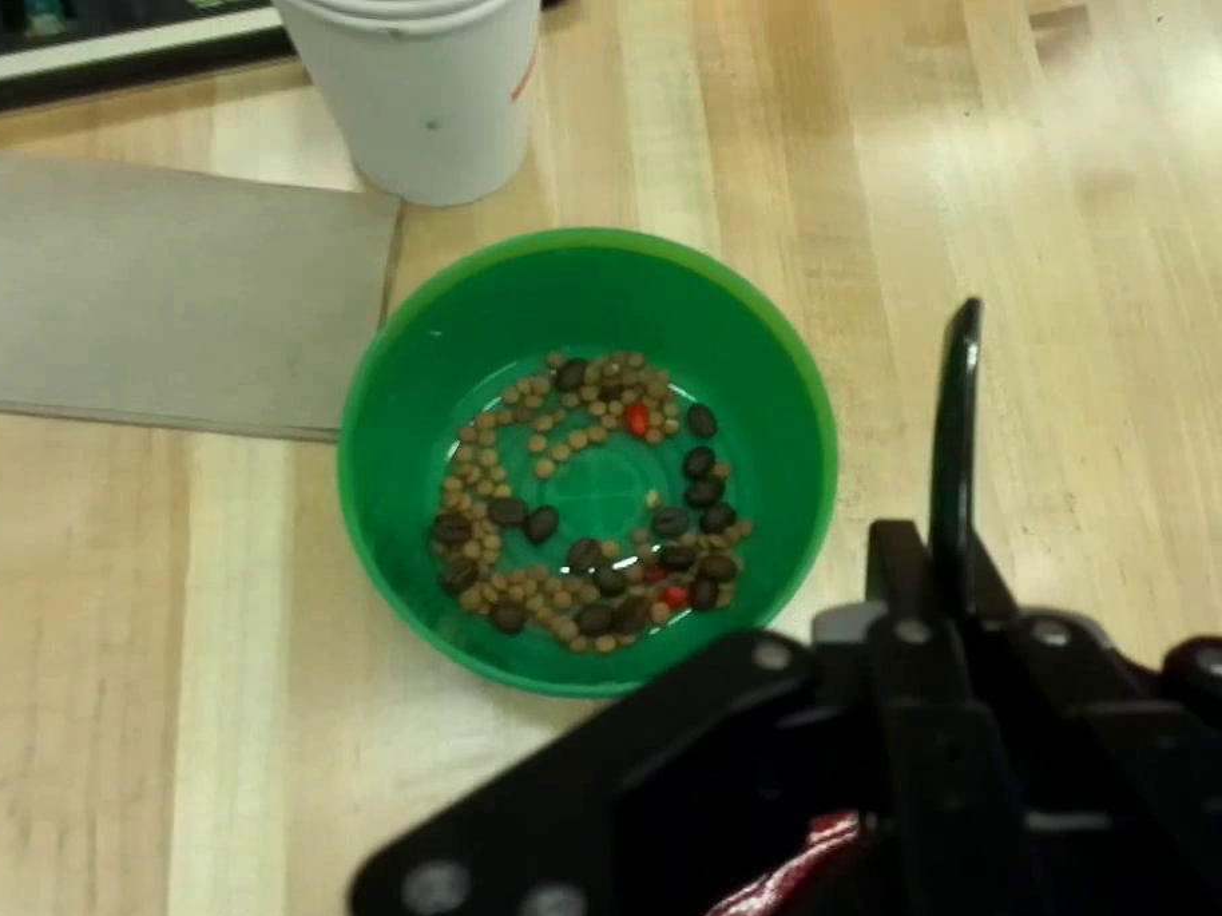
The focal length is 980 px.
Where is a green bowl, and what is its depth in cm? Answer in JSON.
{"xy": [587, 292], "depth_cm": 27.4}
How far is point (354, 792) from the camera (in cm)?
26.1
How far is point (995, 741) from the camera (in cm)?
9.8
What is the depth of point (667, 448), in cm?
28.9
